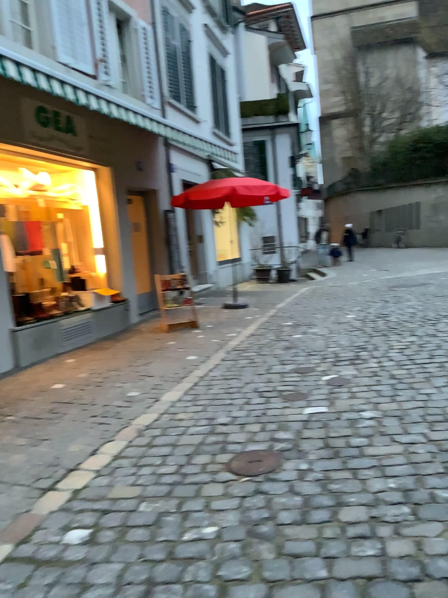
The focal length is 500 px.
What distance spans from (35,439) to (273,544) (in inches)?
78.6

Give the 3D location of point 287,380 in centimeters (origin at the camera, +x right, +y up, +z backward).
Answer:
(54, -74, -416)

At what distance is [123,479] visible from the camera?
2750 millimetres

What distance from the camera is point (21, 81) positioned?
3594mm

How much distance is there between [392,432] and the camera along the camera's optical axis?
292cm

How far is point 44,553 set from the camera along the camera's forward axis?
2.17 m

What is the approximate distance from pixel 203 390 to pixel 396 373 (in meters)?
1.57

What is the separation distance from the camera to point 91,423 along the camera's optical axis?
3.59 m

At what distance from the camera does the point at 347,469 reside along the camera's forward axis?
8.34ft

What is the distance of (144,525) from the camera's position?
228 cm

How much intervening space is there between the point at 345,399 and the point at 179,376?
63.3 inches

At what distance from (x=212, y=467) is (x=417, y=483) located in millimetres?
1072

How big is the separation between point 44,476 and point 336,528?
1.69 meters

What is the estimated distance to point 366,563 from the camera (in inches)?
72.3

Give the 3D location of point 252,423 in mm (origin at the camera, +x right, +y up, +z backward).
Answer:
(195, -876, -3340)

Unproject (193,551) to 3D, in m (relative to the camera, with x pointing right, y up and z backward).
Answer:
(-0.12, -1.06, -2.04)

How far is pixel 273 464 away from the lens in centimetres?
270
